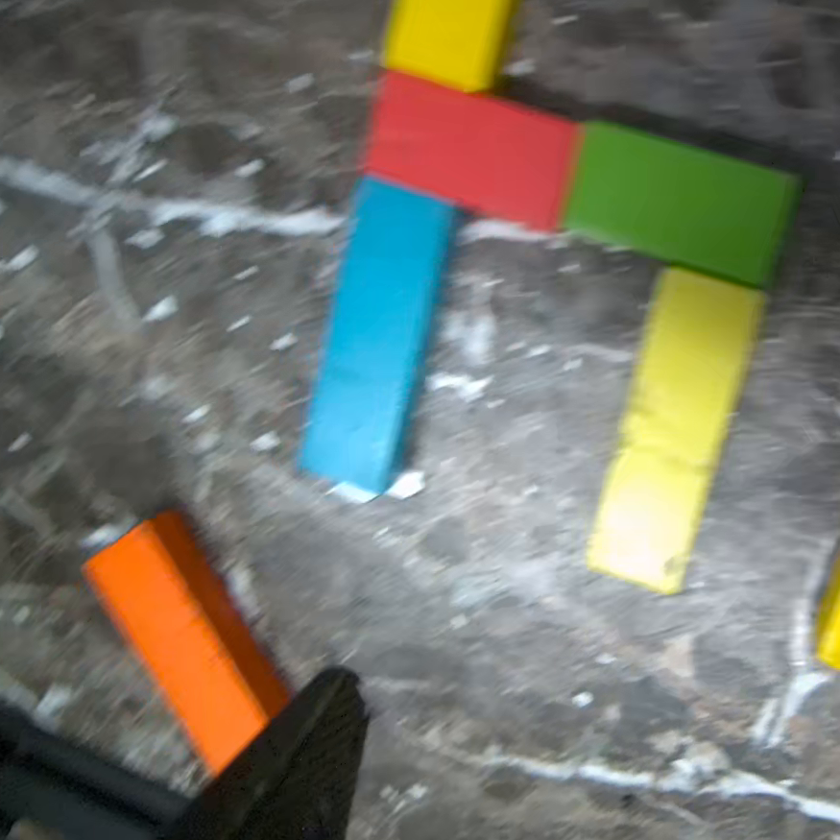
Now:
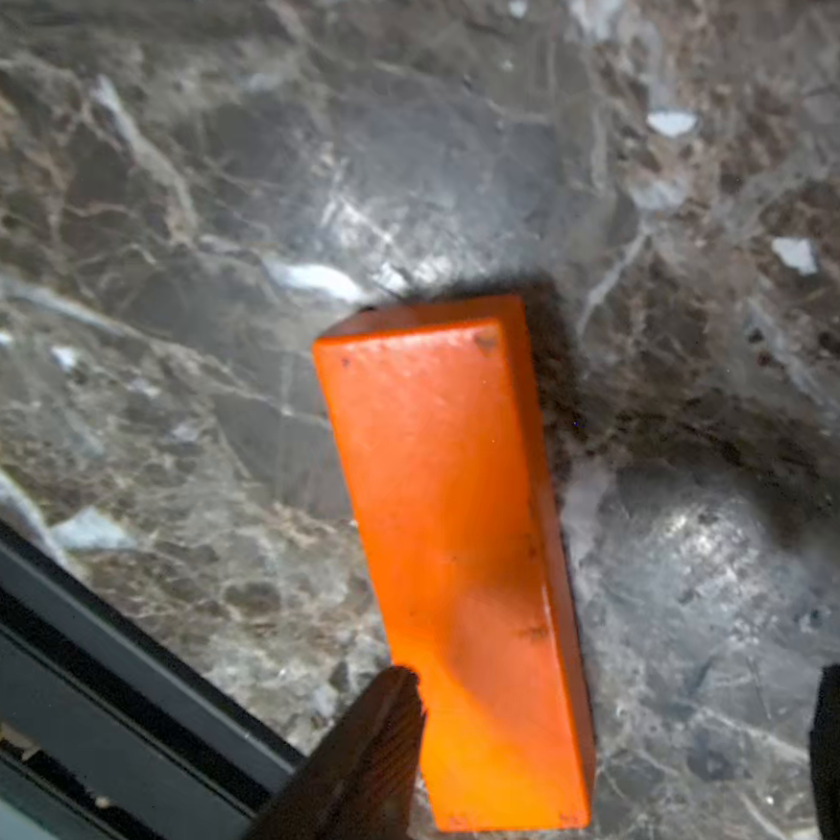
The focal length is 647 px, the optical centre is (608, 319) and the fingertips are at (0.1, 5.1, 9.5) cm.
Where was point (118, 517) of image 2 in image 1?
[65, 684]
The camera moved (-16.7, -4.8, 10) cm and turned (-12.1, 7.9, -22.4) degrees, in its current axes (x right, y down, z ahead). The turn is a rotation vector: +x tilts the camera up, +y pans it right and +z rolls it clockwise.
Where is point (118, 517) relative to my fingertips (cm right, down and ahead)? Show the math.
In image 1: (65, 684)
Lens distortion: small
Corrected for the turn = (65, 684) rotated by (12.1, -7.9, 22.4) degrees = (-150, 301)
Disparity in x = -150 - 118 = -268 px
Pixels from centre = -150 - 608 = -758 px
Depth = (focal length * move right - pixels from centre * move ahead) / disparity = (647 * (-16.7) - (-758) * 10) / (-268) = (-10804.9 - (-7580)) / (-268) = -3224.9 / (-268) = 12.0 cm
Right of the camera ≈ -9.1 cm
Down from the camera ≈ 3.4 cm
Offset = (right, down, depth) - fingertips = (-9.1, 3.4, 12.0) - (0.1, 5.1, 9.5) = (-9.2, -1.7, 2.5) cm
Would the fingertips close on that exact spot? no
